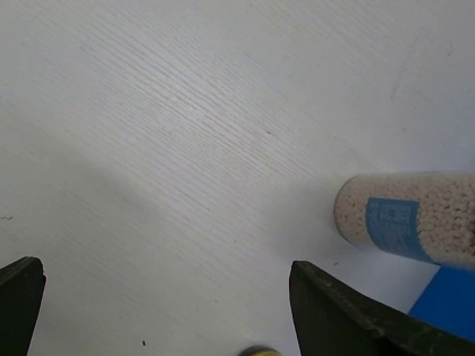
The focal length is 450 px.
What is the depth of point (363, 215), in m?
0.31
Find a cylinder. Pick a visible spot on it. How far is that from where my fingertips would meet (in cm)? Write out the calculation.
Where the fingertips would meet: at (163, 269), depth ≈ 14.9 cm
Cylinder: at (441, 218), depth ≈ 24.3 cm
Ahead = object depth - fingertip depth = 24.3 - 14.9 = 9.4 cm
Right of the fingertips ≈ 15.0 cm
Down from the fingertips ≈ -1.8 cm
Straight-line distance = √(ahead² + right² + down²) = √(9.4² + 15.0² + (-1.8)²) = 17.8 cm
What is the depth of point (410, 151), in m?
0.36
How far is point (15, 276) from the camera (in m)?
0.13
